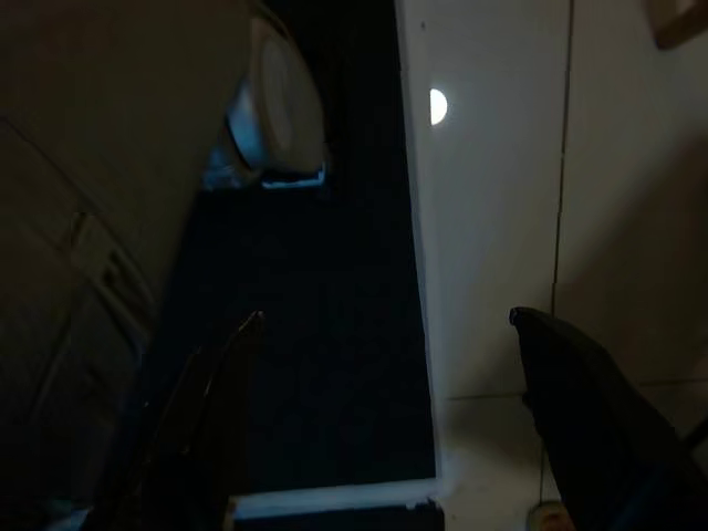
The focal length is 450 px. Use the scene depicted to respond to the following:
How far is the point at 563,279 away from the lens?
0.595 meters

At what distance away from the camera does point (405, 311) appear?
611 mm

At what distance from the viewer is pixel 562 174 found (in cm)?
55.9

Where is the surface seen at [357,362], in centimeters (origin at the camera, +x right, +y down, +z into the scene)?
(0.5, 14.6, 63.7)

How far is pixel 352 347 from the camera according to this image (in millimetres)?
631

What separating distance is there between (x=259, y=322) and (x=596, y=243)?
0.585 meters

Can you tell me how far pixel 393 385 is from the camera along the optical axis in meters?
0.648

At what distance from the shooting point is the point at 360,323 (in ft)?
2.031

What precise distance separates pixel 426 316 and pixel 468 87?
0.296 meters

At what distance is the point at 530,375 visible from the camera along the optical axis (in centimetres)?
10.3

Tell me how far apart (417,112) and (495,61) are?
0.344 feet

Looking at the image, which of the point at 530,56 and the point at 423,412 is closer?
the point at 530,56

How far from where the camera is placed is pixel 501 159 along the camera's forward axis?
552 mm

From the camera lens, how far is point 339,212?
56.9cm

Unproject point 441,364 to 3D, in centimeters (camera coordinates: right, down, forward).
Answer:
(12.5, 14.9, 63.6)

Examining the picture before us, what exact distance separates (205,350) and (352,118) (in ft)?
1.602

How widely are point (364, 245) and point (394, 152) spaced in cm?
12.3

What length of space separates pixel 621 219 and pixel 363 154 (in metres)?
0.338

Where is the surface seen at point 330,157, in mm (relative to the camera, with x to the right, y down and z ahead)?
(-29, -124, 547)
